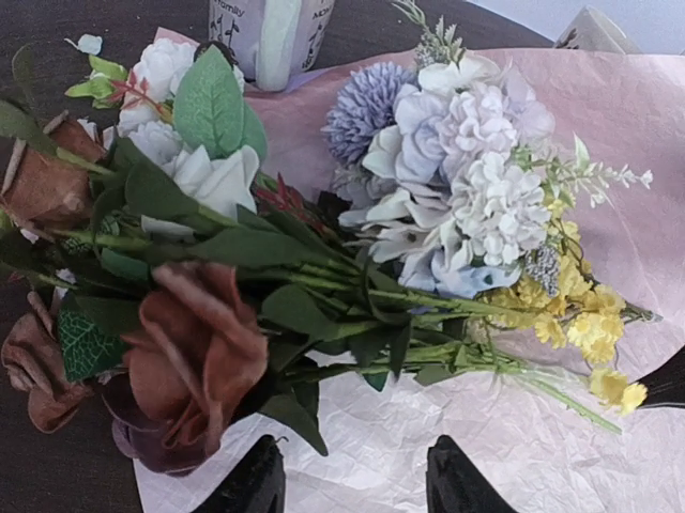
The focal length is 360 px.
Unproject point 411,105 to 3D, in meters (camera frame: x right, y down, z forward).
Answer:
(0.024, -0.065, 0.134)

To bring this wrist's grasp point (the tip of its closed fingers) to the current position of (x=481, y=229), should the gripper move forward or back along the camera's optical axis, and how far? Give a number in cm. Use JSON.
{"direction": "forward", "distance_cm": 3.2}

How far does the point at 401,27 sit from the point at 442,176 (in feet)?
0.95

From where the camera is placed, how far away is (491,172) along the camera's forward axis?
0.12 metres

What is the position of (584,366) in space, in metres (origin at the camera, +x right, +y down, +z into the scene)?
(0.180, 0.077, 0.231)

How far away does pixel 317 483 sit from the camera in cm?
15.9

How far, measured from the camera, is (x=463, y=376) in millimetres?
202

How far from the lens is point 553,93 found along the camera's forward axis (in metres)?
0.23

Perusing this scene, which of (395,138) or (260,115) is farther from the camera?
(260,115)

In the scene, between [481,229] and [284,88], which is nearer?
[481,229]

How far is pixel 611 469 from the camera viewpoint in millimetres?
206

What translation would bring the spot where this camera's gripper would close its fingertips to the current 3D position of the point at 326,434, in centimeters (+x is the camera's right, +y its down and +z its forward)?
(-1.3, 3.2, 7.6)

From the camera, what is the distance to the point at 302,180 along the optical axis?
214mm

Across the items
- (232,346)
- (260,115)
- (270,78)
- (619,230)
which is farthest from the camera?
(619,230)

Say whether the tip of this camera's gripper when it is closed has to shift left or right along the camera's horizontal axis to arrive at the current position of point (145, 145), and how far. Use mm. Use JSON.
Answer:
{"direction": "left", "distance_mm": 96}

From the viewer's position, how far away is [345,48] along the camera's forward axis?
11.03 inches

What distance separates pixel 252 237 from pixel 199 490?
0.13 metres

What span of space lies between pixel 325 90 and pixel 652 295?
14.76 inches

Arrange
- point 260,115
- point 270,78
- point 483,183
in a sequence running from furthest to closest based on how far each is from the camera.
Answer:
point 260,115 → point 270,78 → point 483,183

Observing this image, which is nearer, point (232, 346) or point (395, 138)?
point (232, 346)

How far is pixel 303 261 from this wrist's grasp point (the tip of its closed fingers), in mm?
68

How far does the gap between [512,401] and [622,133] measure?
0.759ft

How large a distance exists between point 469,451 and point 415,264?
12.7cm

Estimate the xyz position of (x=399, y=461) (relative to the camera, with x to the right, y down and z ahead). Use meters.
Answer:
(0.026, 0.105, 0.174)

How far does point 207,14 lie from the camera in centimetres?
25.4

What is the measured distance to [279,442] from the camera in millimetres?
162

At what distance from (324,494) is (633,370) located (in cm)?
28.5
